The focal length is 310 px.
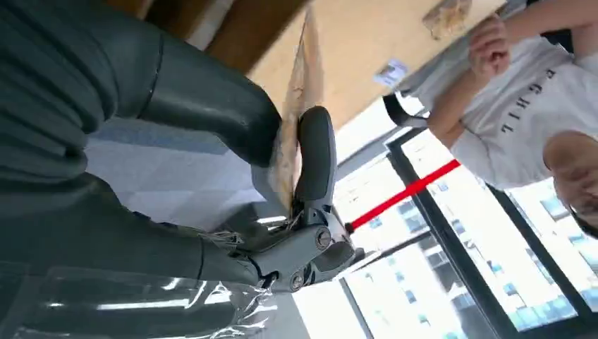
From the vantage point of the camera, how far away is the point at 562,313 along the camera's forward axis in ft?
8.561

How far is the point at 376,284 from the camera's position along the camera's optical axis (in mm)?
3753

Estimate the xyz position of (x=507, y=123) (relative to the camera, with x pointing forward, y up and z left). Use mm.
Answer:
(837, 134, -575)

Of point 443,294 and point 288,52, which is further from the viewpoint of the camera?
point 443,294

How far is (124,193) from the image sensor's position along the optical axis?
6.652ft

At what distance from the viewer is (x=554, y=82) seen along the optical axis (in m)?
0.768

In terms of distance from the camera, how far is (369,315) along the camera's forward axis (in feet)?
12.270

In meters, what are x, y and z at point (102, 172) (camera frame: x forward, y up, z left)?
(1.724, -0.005, 1.123)

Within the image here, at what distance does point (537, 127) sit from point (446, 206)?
105.92 inches

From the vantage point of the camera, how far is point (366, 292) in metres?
3.797

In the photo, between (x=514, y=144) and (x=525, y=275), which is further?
(x=525, y=275)

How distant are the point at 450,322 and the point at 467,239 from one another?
95.1 cm

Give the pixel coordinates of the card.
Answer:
(290, 151)

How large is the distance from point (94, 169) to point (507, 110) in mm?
1903

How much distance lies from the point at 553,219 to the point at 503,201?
410 mm

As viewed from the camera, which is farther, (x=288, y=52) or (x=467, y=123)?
(x=467, y=123)

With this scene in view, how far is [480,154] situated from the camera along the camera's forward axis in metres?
0.901

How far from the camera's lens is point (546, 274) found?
271.2 centimetres
